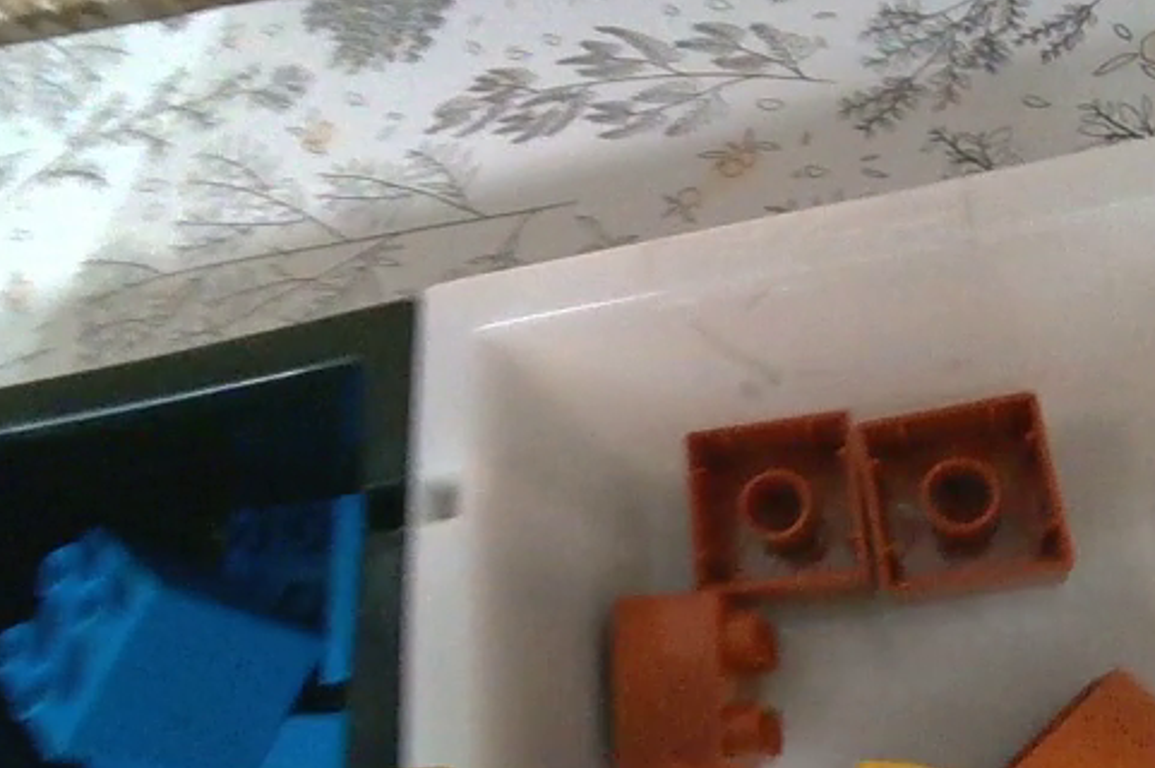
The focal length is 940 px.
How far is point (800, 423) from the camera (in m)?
0.17
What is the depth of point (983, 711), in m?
0.17
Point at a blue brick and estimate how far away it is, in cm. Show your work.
Position in the image: (135, 666)
Opposite edges: (30, 623), (273, 739)
Span in the image = √((273 - 30)² + (739 - 623)²) = 269 px
Real span ≈ 4.8 cm
Distance = focal length · real span / span in the image = 940 · 4.8 / 269 = 16.8 cm
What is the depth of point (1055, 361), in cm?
14.9
